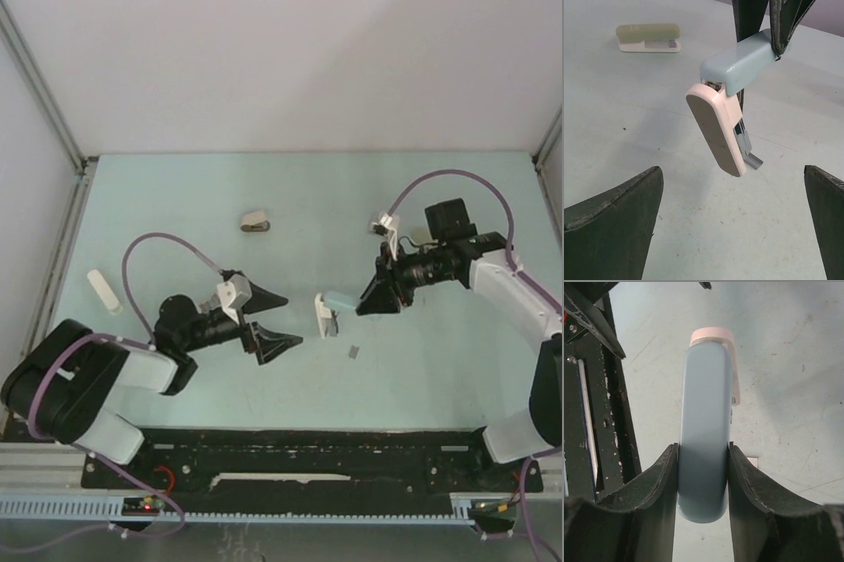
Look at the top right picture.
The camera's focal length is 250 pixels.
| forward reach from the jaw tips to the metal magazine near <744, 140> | 0.051 meters |
